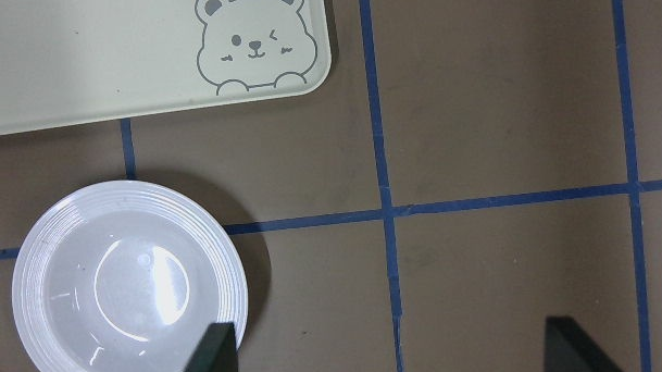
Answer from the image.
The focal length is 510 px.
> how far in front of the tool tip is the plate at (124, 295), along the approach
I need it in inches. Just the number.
12.8
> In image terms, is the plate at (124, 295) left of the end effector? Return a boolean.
True
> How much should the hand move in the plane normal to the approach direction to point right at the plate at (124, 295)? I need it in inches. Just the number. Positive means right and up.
(-9.3, -4.9)
